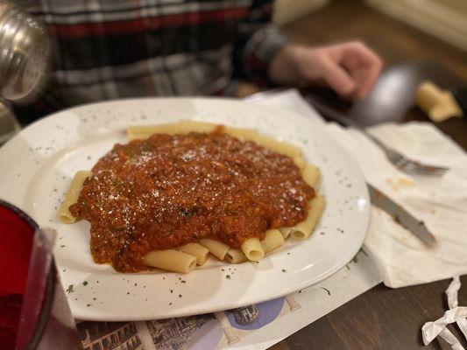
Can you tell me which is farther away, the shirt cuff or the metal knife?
The shirt cuff
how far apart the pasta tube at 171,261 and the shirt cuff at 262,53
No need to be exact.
Approx. 36 cm
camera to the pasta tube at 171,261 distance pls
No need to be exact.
Approx. 48 cm
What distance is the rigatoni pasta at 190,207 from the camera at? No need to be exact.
Approx. 50 cm
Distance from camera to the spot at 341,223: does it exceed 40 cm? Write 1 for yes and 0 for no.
1
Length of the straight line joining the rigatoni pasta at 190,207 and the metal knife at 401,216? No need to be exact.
Approx. 20 cm
